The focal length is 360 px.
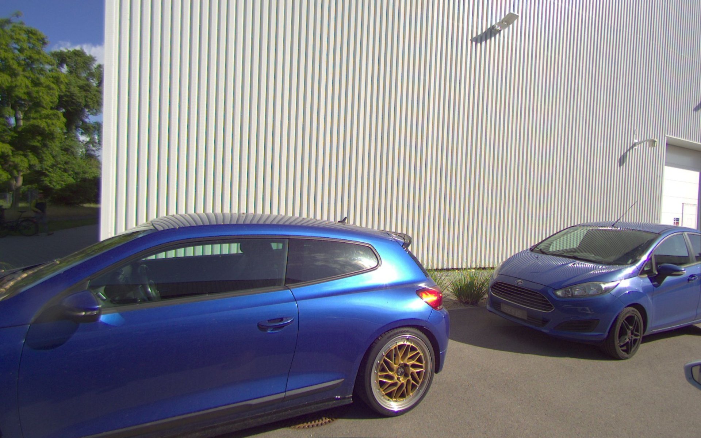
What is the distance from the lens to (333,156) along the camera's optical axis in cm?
740

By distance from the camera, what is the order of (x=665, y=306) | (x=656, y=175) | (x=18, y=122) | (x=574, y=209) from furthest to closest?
1. (x=18, y=122)
2. (x=656, y=175)
3. (x=574, y=209)
4. (x=665, y=306)

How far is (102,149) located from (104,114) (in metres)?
0.54

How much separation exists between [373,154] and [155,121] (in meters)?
4.18

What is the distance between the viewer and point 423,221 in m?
8.40

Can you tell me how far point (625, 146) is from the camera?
11.7m

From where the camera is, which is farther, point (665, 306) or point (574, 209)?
point (574, 209)

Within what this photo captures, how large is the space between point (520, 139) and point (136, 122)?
8.92 metres

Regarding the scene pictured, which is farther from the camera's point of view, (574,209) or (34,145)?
(34,145)

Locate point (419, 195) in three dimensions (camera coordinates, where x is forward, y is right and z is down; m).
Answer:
(8.30, 1.53, -0.57)

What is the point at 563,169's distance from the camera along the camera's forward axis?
10.4 meters

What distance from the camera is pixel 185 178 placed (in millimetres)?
6279

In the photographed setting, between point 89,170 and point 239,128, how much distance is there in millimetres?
58454

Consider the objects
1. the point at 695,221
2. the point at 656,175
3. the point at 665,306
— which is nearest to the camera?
the point at 665,306

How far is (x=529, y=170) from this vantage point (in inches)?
387

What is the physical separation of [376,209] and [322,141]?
5.98 ft

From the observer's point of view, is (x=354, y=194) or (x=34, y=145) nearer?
(x=354, y=194)

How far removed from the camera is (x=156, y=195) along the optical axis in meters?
6.08

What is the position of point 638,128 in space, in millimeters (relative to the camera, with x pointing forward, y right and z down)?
(11898, 9432, -2964)

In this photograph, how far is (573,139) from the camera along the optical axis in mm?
10551

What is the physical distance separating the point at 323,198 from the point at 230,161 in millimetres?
1888

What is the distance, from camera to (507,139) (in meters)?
9.43

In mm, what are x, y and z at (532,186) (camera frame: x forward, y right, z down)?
(9905, 4938, -924)
